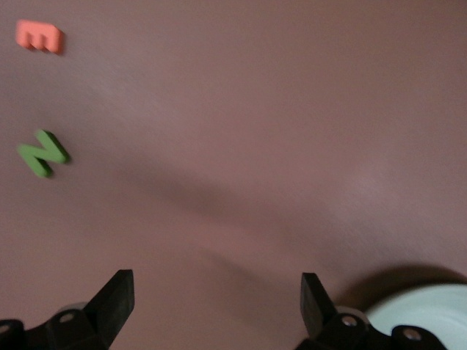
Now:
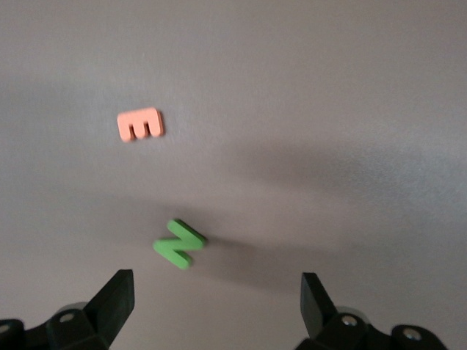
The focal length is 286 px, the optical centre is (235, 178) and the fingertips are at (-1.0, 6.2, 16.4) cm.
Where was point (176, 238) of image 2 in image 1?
[41, 146]
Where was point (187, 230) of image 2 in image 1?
[53, 143]
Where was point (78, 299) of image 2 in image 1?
out of view
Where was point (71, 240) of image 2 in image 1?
out of view
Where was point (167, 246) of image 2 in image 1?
[29, 152]
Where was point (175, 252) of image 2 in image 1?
[36, 159]
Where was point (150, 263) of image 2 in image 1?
[7, 163]
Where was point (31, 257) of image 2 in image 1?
out of view
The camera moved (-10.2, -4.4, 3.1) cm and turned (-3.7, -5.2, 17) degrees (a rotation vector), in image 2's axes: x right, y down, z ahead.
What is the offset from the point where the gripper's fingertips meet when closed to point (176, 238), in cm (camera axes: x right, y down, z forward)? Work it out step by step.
Same point in image 1: (41, 146)
Lens distortion: small
With the camera's turn undone = (41, 146) rotated by (3.7, 5.2, -17) degrees = (73, 181)
Parallax in x = 73 − 176 = -103 px
Pixels from centre = 73 − 235 = -162 px
Depth = (focal length × move right − pixels from centre × move ahead) ÷ parallax = (286 × (-10.2) − (-162) × 3.1) ÷ (-103) = (-2917.2 − (-502.2)) ÷ (-103) = -2415 ÷ (-103) = 23.4 cm
Right of the camera = (x − centre x) × depth ÷ focal length = (176 − 235) × 23.4 ÷ 286 = -4.8 cm
Down from the camera = (y − centre y) × depth ÷ focal length = (238 − 178) × 23.4 ÷ 286 = 4.9 cm
Offset = (right, down, depth) − fingertips = (-4.8, 4.9, 23.4) − (-1.0, 6.2, 16.4) = (-3.8, -1.3, 7.0) cm
If I closed now, would that point be between the fingertips? no
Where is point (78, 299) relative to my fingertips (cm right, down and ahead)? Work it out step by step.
Same point in image 1: out of view, so can't triangulate
Estimated depth ≈ 24.0 cm
Right of the camera ≈ -13.4 cm
Down from the camera ≈ 10.3 cm
Offset = (right, down, depth) − fingertips = (-13.4, 10.3, 24.0) − (-1.0, 6.2, 16.4) = (-12.4, 4.1, 7.6) cm
If I closed now, would that point be between the fingertips? no
